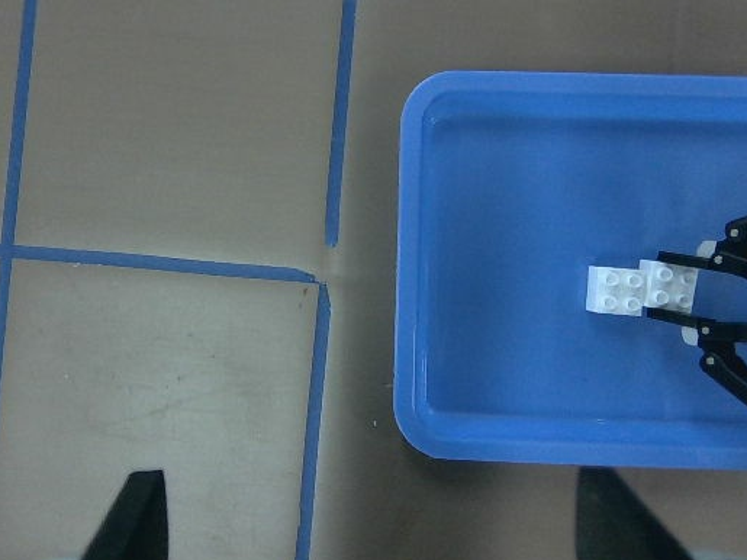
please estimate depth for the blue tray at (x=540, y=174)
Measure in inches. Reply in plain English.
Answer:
The camera's distance to the blue tray comes out to 19.3 inches.
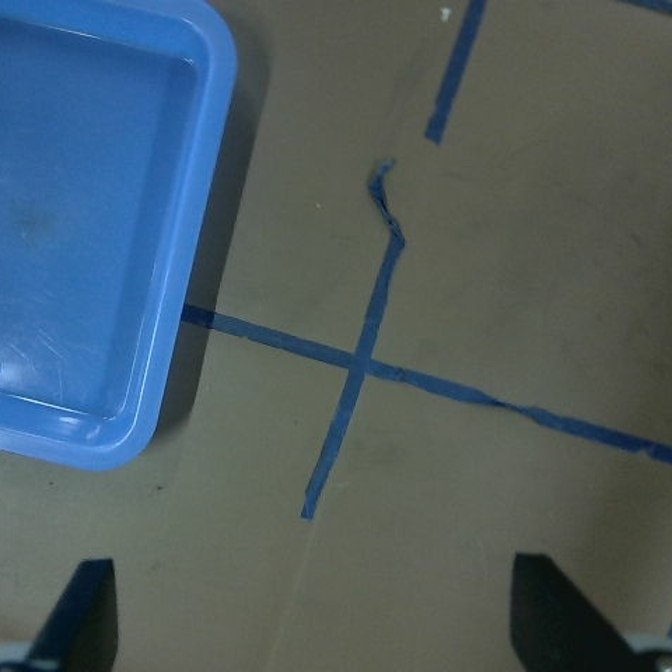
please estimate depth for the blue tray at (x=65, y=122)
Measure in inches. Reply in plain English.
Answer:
The camera's distance to the blue tray comes out to 14.8 inches.
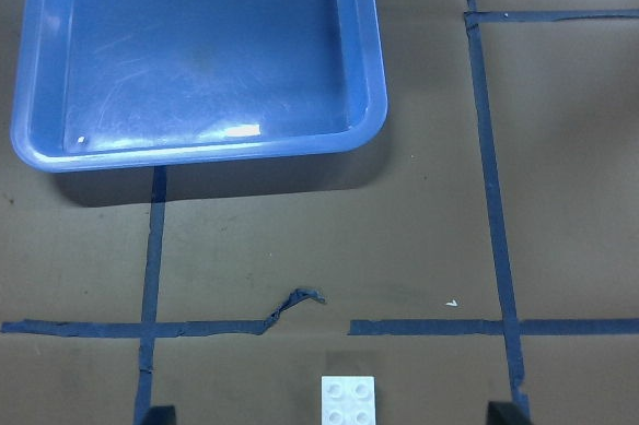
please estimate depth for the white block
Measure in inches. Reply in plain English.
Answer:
The camera's distance to the white block comes out to 12.0 inches.
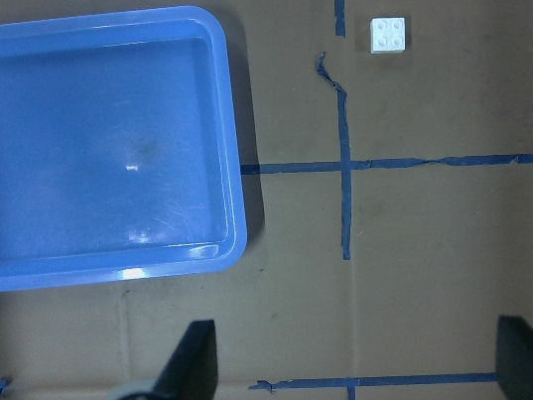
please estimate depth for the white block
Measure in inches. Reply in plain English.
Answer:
The camera's distance to the white block comes out to 17.9 inches.
